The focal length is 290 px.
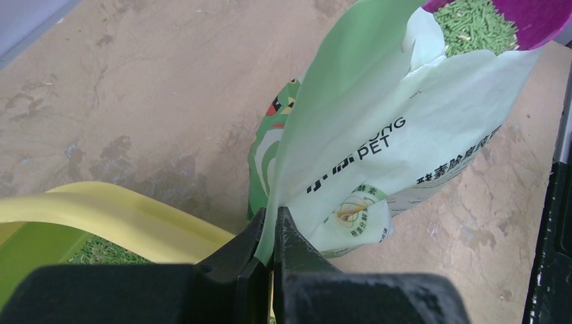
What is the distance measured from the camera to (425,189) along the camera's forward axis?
0.192 metres

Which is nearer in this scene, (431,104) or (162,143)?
(431,104)

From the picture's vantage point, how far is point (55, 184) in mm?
323

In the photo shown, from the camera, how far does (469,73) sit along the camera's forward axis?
0.156 metres

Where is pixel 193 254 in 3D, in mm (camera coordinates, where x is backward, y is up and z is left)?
(-182, -57, 61)

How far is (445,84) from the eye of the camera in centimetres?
15.6

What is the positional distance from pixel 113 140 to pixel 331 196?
302mm

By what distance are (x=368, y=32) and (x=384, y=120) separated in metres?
0.048

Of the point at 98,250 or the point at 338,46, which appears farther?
the point at 98,250

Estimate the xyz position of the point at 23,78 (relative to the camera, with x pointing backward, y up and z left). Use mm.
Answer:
(-361, 108, 335)

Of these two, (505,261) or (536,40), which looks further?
(505,261)

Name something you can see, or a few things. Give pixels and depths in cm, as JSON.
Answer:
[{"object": "bag", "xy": [377, 154], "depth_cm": 16.4}]

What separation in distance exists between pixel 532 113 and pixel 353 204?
43.2cm

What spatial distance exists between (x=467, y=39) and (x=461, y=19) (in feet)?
0.038

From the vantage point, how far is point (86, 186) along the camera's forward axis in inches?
9.20

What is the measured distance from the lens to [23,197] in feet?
0.555

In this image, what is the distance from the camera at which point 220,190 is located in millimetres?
342

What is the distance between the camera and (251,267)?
0.073m
